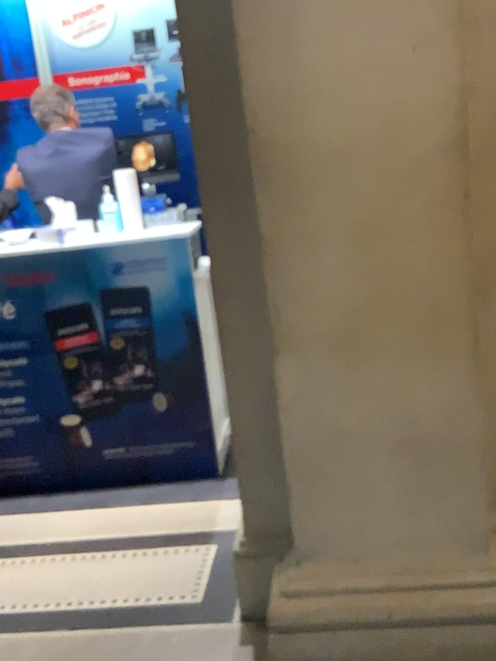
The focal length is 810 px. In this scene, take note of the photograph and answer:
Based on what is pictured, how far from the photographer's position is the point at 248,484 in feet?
8.11

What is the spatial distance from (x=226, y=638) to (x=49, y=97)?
8.33 feet

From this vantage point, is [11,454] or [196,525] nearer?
[196,525]

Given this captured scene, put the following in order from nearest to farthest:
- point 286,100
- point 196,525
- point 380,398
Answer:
point 286,100, point 380,398, point 196,525

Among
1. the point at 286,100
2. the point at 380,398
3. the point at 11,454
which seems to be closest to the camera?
the point at 286,100

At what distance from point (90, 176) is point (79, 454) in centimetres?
127

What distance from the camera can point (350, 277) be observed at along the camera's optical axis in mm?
2071

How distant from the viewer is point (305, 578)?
2265mm

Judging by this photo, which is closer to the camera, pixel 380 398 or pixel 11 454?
pixel 380 398

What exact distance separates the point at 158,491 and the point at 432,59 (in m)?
2.29

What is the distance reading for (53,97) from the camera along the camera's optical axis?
3775 millimetres

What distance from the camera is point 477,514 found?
2.20 meters

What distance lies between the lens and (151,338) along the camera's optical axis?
3528mm

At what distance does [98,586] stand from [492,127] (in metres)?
2.00

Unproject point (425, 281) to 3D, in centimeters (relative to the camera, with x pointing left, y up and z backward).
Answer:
(-45, 12, -205)

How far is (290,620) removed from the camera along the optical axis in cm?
225

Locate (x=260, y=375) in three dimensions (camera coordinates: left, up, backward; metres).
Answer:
(-0.04, -0.13, -2.36)

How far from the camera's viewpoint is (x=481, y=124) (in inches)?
83.5

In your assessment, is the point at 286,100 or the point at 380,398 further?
the point at 380,398

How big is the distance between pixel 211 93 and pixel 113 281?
1.42m

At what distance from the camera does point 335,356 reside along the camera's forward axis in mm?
2126

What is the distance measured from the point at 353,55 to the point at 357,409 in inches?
35.2

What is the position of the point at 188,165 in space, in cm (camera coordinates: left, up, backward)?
(17, 48, -236)
